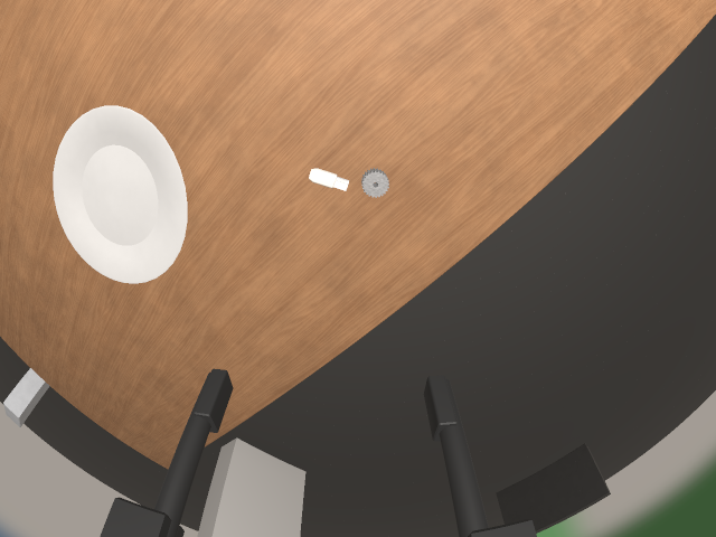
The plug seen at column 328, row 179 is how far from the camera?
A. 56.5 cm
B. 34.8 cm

B. 34.8 cm

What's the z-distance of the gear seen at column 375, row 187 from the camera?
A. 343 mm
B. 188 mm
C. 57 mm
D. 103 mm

A. 343 mm

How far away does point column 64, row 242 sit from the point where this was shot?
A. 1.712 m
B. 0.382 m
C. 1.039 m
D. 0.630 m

B. 0.382 m

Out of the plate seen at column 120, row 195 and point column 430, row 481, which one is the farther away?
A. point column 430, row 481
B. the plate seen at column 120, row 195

A. point column 430, row 481

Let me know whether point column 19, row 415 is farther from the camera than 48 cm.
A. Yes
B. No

A. Yes

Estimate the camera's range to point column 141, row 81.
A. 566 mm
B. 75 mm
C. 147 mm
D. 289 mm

D. 289 mm

